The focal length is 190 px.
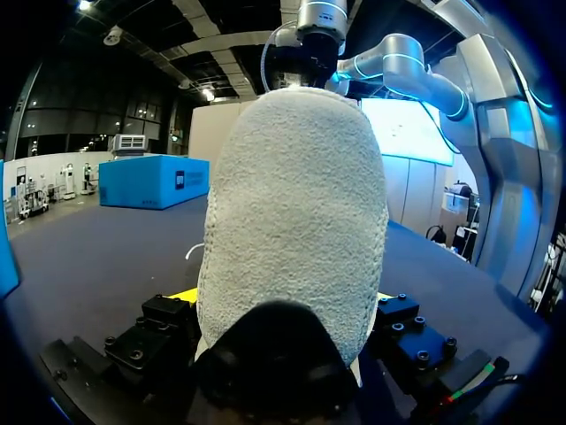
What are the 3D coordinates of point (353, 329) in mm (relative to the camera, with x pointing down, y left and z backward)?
(38, -24, -51)

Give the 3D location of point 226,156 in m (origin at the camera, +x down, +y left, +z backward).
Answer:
(-0.020, 0.018, -0.059)

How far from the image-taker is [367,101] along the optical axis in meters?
1.630

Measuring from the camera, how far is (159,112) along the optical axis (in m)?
4.529

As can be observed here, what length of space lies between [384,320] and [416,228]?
9.081ft

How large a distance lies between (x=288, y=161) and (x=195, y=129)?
9.835 ft

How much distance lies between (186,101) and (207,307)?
283.68 inches

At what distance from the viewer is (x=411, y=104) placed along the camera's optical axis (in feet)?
4.364

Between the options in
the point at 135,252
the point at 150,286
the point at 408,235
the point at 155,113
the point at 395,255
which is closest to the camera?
the point at 150,286

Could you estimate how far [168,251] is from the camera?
8.14 inches

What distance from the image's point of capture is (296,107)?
0.181ft

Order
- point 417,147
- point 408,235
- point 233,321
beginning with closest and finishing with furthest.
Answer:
point 233,321, point 408,235, point 417,147

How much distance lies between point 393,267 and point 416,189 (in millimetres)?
2479

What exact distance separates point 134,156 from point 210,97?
13.924 ft

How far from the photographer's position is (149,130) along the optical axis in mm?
4403

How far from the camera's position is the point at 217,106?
231.5 centimetres

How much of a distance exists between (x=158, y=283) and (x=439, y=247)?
1.511 ft

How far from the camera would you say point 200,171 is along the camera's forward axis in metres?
0.648

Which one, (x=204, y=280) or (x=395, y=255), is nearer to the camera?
(x=204, y=280)

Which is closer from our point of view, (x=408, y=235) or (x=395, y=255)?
(x=395, y=255)

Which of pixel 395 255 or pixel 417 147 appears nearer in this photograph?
pixel 395 255

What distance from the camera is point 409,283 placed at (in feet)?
0.547

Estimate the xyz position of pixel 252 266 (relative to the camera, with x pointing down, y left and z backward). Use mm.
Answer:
(15, 9, -53)
